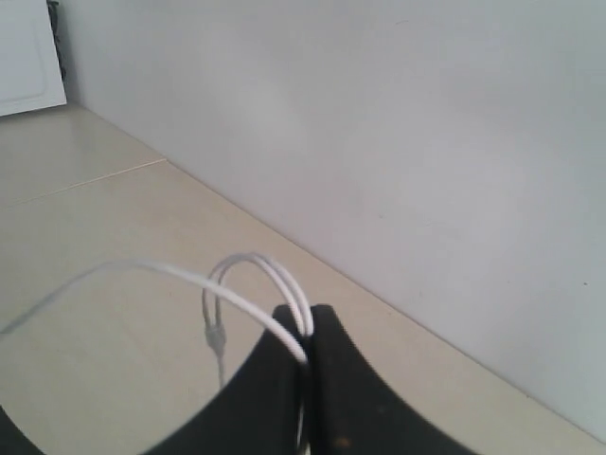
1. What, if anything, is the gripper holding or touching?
A white cord
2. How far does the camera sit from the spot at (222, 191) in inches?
33.9
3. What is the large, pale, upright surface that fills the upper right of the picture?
It is a plain wall.
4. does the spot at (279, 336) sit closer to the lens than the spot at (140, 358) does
Yes
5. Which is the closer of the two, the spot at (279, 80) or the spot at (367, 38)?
spot at (367, 38)
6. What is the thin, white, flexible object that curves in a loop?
It appears to be a white cable or cord.
